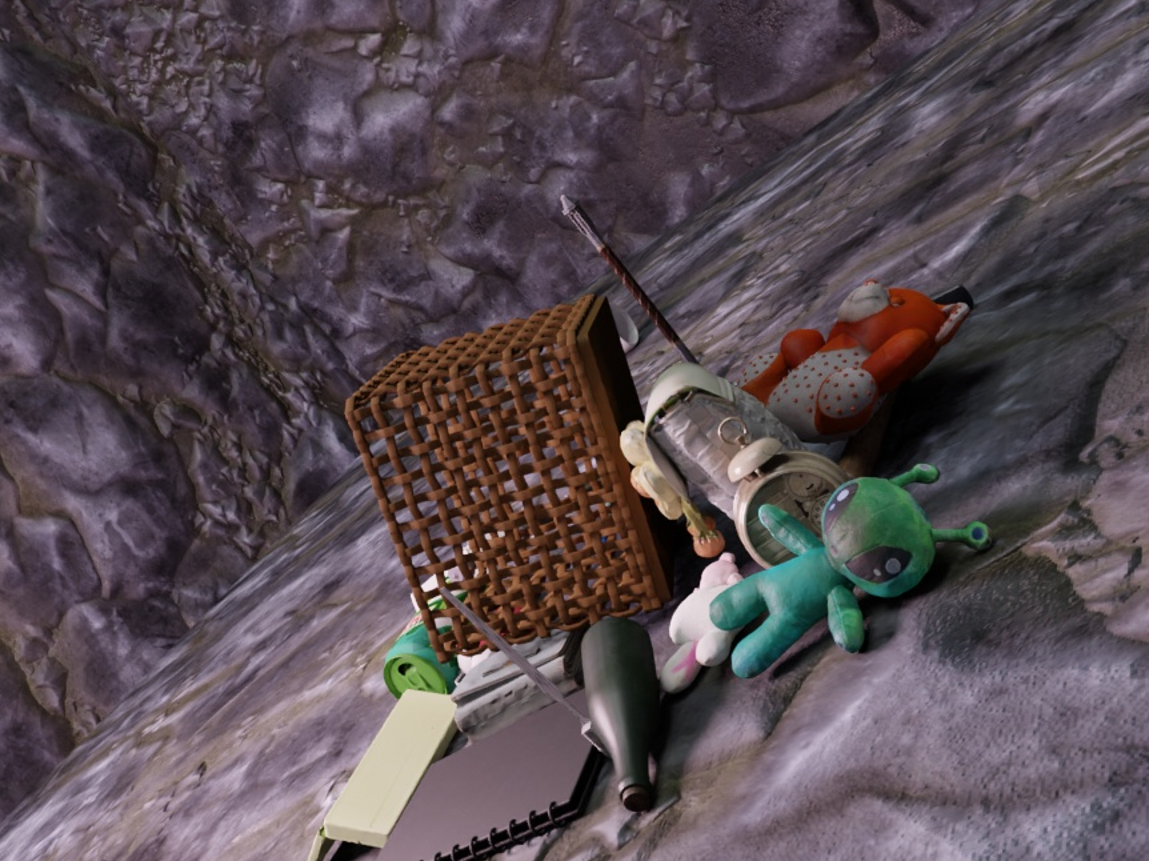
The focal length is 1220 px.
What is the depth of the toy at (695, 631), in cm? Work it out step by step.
Edges: (718, 557), (690, 685)
Physical size ≈ 10.0 cm
Size in pixels = √((718 − 690)² + (685 − 557)²) = 131 px
Distance = focal length × physical size ÷ size in pixels = 1220 × 10.0 ÷ 131 = 93.1 cm
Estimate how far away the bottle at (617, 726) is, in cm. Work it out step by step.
Edges: (617, 618), (634, 812)
Physical size ≈ 14.1 cm
Size in pixels = √((634 − 617)² + (812 − 618)²) = 195 px
Distance = focal length × physical size ÷ size in pixels = 1220 × 14.1 ÷ 195 = 88.2 cm
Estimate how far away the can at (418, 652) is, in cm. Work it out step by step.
Edges: (400, 634), (451, 693)
Physical size ≈ 8.2 cm
Size in pixels = √((451 − 400)² + (693 − 634)²) = 78 px
Distance = focal length × physical size ÷ size in pixels = 1220 × 8.2 ÷ 78 = 128.3 cm
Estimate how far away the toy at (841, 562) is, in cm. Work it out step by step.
Edges: (709, 610), (989, 528)
Physical size ≈ 19.9 cm
Size in pixels = √((989 − 709)² + (610 − 528)²) = 292 px
Distance = focal length × physical size ÷ size in pixels = 1220 × 19.9 ÷ 292 = 83.1 cm
